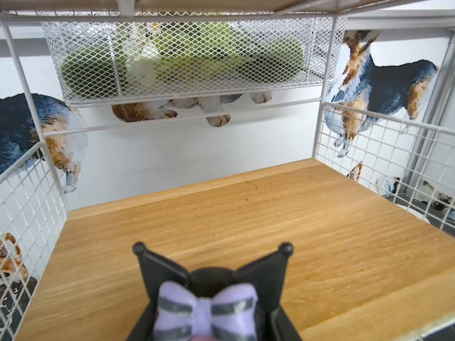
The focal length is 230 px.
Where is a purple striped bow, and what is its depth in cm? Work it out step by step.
Pixel: (191, 316)
Edge pixels: (154, 326), (255, 329)
Apparent span = sqrt((255 - 154)^2 + (329 - 326)^2) = 101 px
Actual span: about 2.8 cm
Depth = focal length * actual span / apparent span = 230 * 2.8 / 101 = 6.4 cm
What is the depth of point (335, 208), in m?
0.206
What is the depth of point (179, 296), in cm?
6.4
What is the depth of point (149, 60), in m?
0.270
